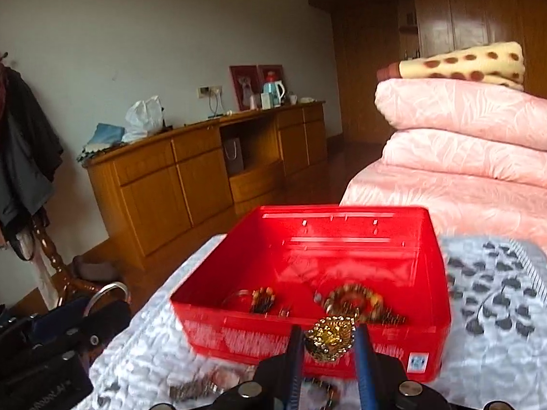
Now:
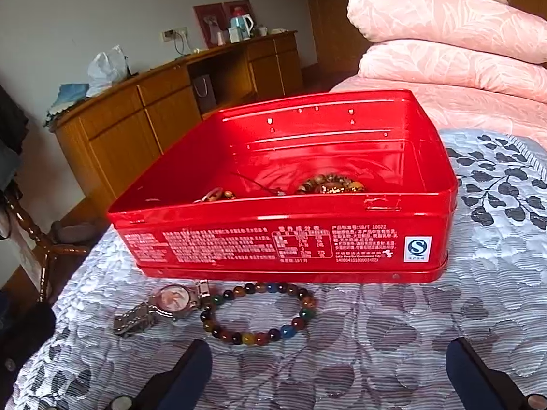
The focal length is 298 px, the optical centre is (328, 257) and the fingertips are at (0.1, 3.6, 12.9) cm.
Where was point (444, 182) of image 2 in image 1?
[443, 316]
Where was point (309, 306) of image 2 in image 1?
[334, 398]
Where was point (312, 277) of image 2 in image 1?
[337, 374]
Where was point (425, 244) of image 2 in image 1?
[424, 359]
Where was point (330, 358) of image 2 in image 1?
out of view
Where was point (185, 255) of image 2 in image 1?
[236, 347]
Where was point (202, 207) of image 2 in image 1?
[259, 319]
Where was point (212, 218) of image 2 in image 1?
[264, 326]
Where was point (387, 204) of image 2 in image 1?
[399, 333]
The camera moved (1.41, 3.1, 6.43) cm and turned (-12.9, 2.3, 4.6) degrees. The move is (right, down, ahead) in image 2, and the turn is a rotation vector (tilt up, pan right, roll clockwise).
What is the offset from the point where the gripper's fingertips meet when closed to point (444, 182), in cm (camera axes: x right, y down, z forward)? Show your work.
Same point in image 1: (443, 316)
Lens distortion: too large to triangulate
Estimated depth ≈ 16.9 cm
Right of the camera ≈ 7.1 cm
Down from the camera ≈ -4.6 cm
Offset = (right, down, depth) - fingertips = (7.1, -4.6, 16.9) - (0.1, 3.6, 12.9) = (7.0, -8.2, 4.0) cm
Between the fingers? no
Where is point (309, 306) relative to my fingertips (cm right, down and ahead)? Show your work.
Same point in image 1: (334, 398)
Lens distortion: too large to triangulate
Estimated depth ≈ 17.7 cm
Right of the camera = (x - centre x) * depth / focal length = (309 - 328) * 17.7 / 298 = -1.1 cm
Down from the camera = (y - centre y) * depth / focal length = (306 - 257) * 17.7 / 298 = 2.9 cm
Offset = (right, down, depth) - fingertips = (-1.1, 2.9, 17.7) - (0.1, 3.6, 12.9) = (-1.2, -0.7, 4.8) cm
Between the fingers? no
